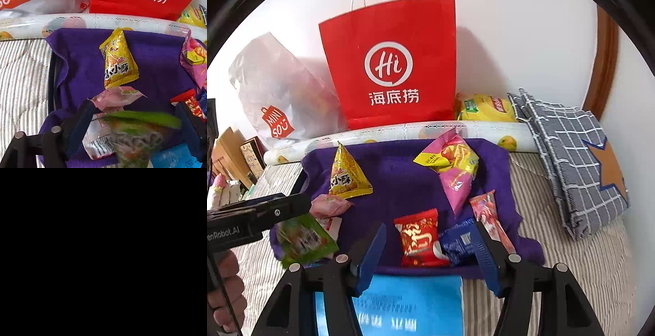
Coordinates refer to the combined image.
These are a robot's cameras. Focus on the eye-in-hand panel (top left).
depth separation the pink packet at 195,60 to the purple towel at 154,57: 6.0 cm.
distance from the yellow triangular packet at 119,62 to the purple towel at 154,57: 10.3 cm.
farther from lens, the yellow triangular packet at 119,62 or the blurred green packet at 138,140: The yellow triangular packet.
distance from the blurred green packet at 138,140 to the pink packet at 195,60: 17.3 cm.
